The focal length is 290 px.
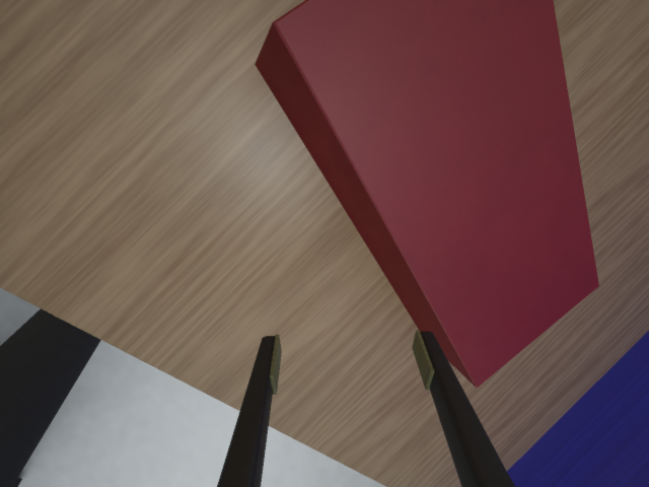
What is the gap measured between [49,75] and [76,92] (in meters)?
0.011

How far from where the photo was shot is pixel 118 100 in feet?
0.487

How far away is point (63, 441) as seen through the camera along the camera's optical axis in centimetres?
102.1

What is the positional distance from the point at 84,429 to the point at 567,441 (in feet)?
4.558

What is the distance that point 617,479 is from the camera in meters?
0.396

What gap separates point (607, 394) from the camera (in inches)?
17.92

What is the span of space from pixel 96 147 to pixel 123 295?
0.085m

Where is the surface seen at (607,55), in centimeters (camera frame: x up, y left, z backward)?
(15.1, -22.8, -23.7)

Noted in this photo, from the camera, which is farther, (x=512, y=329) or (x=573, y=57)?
(x=573, y=57)

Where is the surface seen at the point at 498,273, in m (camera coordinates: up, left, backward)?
(-0.018, -0.107, -0.181)

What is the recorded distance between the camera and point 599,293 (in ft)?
1.120

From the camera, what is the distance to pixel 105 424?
3.447 feet

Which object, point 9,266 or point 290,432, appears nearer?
point 9,266

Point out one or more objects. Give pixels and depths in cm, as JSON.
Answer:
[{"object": "box", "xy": [446, 158], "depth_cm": 14.4}]

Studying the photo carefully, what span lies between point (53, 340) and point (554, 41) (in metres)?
0.530

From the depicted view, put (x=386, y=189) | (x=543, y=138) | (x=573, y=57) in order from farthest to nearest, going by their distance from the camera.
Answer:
(x=573, y=57)
(x=543, y=138)
(x=386, y=189)

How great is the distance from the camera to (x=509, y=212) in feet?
0.551

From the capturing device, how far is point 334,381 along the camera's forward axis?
25.4cm
